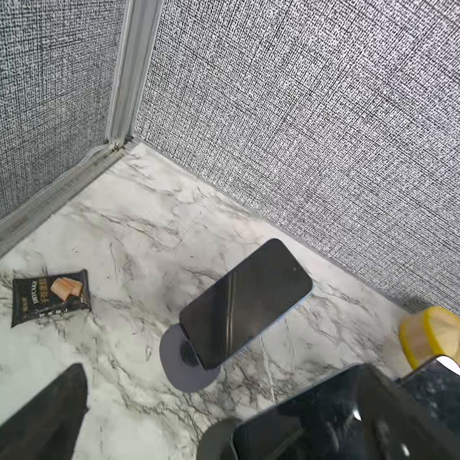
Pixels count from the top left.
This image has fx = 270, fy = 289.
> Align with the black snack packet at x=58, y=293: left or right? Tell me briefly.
The black snack packet at x=58, y=293? left.
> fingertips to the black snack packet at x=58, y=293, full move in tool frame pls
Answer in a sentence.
Go 179 mm to the left, 119 mm down and 178 mm forward.
